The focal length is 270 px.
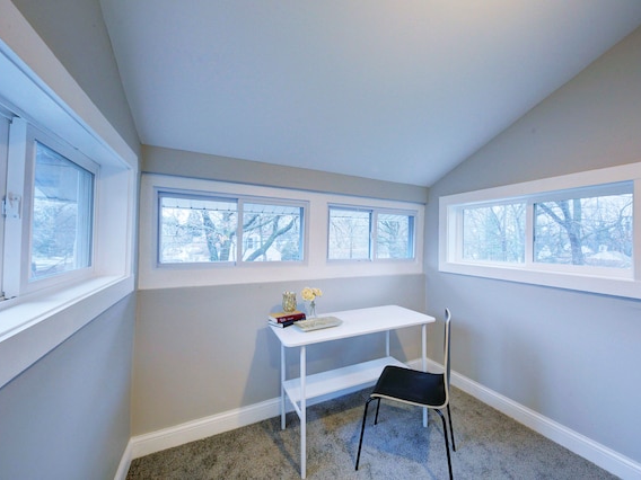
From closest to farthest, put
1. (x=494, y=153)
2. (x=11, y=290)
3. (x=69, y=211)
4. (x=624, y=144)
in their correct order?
(x=11, y=290), (x=69, y=211), (x=624, y=144), (x=494, y=153)

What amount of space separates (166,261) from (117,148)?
849 mm

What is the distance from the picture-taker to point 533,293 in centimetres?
199

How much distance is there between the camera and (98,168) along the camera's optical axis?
1.44 meters

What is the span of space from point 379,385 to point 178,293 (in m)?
1.45

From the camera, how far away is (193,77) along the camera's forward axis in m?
1.43

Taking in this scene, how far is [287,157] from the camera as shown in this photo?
6.79 ft

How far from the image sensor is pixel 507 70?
1.66m

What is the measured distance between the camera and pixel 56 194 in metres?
1.13

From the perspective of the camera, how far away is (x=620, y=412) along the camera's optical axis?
1575 millimetres

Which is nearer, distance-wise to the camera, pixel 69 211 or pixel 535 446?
pixel 69 211

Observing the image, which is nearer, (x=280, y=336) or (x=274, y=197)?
(x=280, y=336)

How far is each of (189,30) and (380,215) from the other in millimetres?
2036

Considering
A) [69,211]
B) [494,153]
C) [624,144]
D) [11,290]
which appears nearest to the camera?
[11,290]

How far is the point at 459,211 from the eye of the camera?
2678 millimetres

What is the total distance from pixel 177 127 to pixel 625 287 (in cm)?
282

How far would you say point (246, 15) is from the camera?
1218 mm

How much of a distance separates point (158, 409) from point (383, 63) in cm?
254

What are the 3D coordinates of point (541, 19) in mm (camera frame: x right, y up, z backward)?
(1171, 1169, -1415)

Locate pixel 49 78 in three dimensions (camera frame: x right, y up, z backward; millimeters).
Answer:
(-704, 422, -725)

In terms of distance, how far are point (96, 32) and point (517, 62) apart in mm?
2144

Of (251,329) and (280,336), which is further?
(251,329)

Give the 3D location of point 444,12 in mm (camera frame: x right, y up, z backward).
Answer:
(614, 1125, -1333)
